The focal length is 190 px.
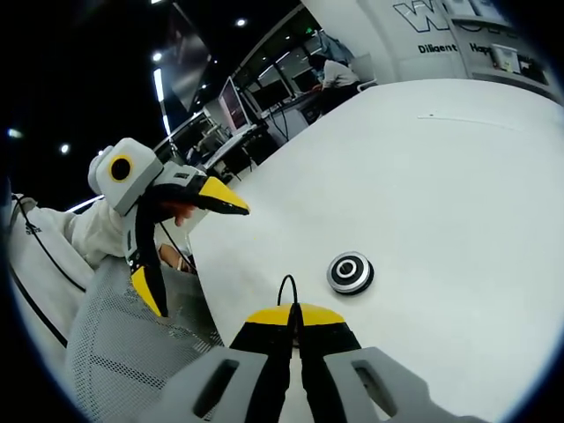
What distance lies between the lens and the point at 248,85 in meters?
3.94

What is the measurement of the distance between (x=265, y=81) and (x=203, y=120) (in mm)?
1853

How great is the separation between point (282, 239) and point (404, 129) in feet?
1.12

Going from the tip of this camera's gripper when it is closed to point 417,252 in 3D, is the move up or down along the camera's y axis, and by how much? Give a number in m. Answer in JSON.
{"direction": "up", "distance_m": 0.027}

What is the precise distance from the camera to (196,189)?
14.8 cm

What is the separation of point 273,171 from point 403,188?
0.36 m

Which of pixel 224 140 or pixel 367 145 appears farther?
pixel 224 140

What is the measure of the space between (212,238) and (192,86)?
27.16 inches

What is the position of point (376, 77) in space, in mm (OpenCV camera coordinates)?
(928, -1504, 1432)

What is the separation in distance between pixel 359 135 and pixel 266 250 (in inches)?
13.41

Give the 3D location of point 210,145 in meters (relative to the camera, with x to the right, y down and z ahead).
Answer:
(-1.760, -1.550, 3.614)

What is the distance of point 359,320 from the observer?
0.14m

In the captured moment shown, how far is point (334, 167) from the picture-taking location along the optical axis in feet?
1.12

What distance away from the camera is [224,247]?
0.35 meters

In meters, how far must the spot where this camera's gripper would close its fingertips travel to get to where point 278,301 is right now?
0.08

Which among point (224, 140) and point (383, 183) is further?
point (224, 140)

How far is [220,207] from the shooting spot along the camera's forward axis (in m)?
0.15

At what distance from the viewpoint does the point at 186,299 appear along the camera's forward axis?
26.2 centimetres

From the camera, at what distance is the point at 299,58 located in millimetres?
2798

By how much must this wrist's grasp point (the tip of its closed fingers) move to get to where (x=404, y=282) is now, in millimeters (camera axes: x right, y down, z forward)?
(97, -3, 11)

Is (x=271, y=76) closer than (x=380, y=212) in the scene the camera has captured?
No

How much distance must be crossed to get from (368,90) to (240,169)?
3.22m

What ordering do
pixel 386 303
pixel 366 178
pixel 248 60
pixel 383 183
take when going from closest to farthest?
1. pixel 386 303
2. pixel 383 183
3. pixel 366 178
4. pixel 248 60

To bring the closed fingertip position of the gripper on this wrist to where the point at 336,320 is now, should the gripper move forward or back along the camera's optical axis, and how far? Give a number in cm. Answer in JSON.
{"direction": "back", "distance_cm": 4.4}

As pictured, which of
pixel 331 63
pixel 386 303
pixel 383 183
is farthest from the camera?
pixel 331 63

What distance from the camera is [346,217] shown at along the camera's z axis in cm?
23.5

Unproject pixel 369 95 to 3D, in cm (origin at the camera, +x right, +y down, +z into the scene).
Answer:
(36.6, -56.1, 67.5)
